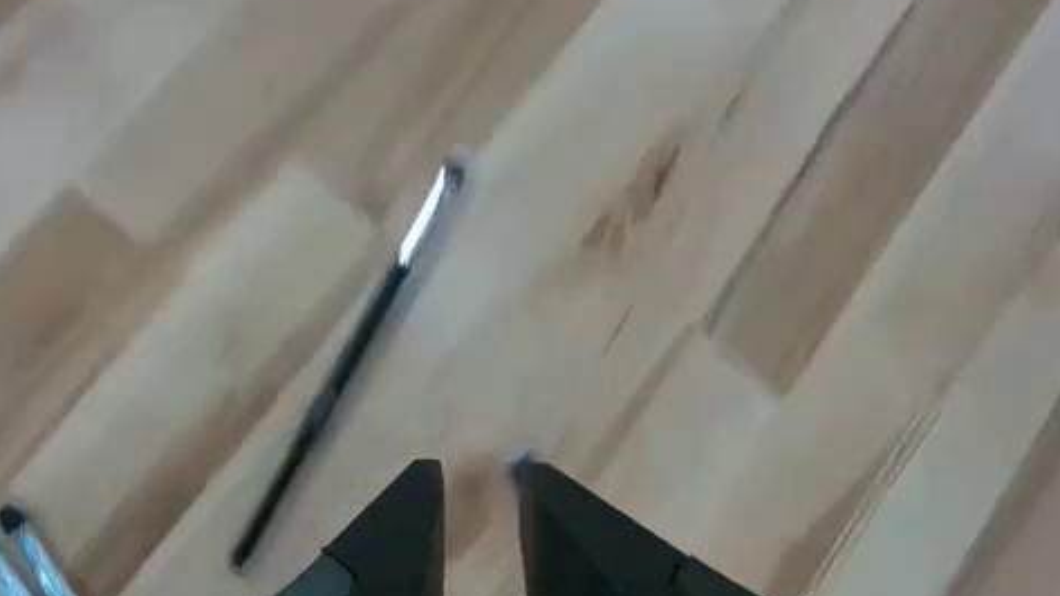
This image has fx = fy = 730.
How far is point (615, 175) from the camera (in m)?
0.240
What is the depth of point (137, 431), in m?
0.211
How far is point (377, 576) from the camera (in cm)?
6.9
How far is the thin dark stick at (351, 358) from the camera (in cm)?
22.4
